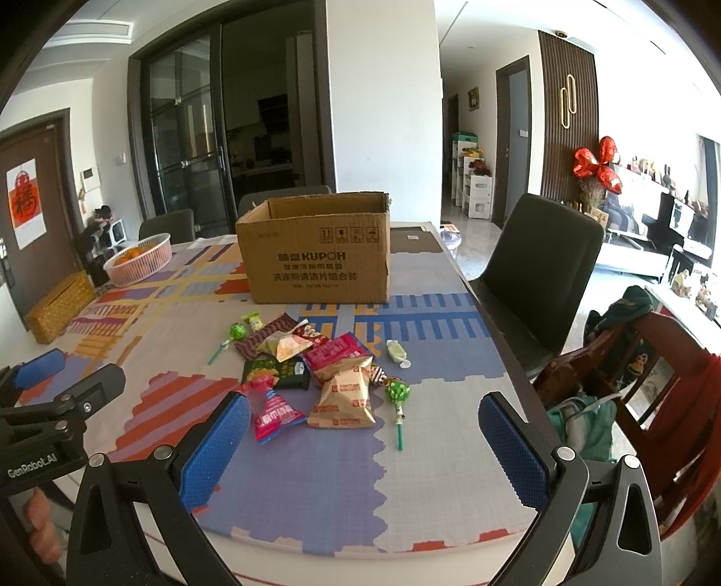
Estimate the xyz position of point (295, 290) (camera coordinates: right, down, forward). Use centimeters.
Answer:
(-11.0, -3.2, 43.7)

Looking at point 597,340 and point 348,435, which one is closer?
point 348,435

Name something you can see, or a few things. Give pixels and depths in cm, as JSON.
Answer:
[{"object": "pink packet", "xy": [273, 412], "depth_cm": 25.1}, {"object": "box", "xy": [316, 252], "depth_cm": 39.3}, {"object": "tan biscuit bag", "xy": [345, 401], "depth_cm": 25.8}, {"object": "small wrapped candy", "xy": [397, 351], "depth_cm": 33.6}]

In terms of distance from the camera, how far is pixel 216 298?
0.49 meters

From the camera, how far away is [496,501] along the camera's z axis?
178mm

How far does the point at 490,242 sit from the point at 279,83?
326.3cm

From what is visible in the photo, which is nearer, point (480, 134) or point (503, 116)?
point (503, 116)

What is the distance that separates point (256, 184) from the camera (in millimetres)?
3206

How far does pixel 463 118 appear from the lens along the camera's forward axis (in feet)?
12.00

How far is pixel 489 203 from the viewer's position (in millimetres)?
3260

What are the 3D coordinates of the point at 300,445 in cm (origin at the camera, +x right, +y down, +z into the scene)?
(-6.2, 13.1, 24.4)

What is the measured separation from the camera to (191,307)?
0.47 m

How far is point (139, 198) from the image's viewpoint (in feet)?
4.82

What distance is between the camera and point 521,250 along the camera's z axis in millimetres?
728

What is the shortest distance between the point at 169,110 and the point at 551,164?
10.223 feet

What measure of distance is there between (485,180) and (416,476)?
147.67 inches

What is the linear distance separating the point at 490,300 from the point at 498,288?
5.4cm
